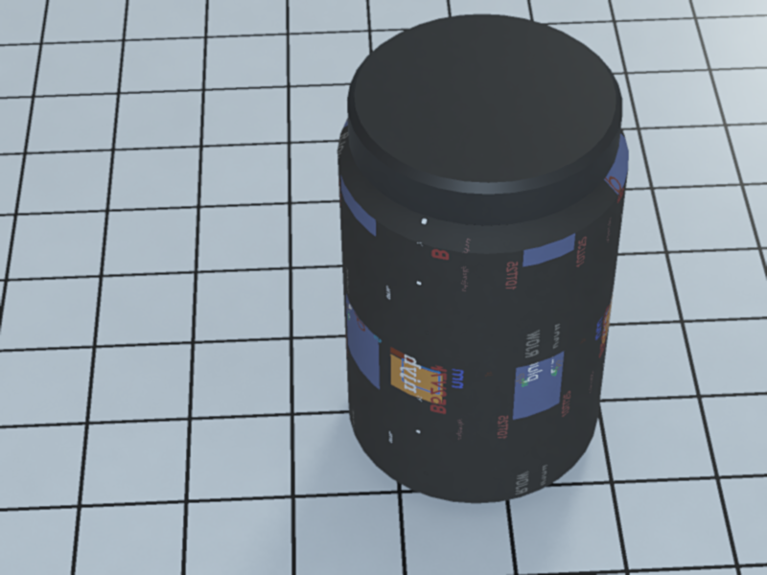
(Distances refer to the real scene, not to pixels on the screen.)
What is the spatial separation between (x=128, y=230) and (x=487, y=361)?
0.616ft

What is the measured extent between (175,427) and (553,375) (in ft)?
0.43

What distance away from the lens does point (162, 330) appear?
22.61 inches

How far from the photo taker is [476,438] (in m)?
0.49

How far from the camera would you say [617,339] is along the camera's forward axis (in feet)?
1.87

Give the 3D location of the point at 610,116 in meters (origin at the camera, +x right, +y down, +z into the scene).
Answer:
(0.059, -0.044, 0.444)

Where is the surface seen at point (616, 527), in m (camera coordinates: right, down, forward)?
(0.071, 0.073, 0.516)

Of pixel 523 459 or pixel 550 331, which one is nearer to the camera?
pixel 550 331

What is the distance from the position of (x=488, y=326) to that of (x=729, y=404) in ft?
0.41

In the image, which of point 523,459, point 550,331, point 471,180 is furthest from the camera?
point 523,459

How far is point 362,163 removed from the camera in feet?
1.46

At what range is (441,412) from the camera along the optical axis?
19.18 inches

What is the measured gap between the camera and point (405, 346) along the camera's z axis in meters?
0.47

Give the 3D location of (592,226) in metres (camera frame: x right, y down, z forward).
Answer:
(0.055, -0.016, 0.447)

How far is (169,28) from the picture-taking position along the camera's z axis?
27.08 inches

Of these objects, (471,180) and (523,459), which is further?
(523,459)

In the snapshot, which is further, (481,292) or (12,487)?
(12,487)

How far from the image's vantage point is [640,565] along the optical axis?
19.94 inches

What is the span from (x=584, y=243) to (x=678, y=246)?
158 millimetres

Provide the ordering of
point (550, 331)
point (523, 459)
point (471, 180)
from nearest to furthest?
point (471, 180)
point (550, 331)
point (523, 459)

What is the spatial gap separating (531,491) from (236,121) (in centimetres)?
20.7

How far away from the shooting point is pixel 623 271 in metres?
0.59

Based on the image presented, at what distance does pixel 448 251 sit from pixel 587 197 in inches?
1.56
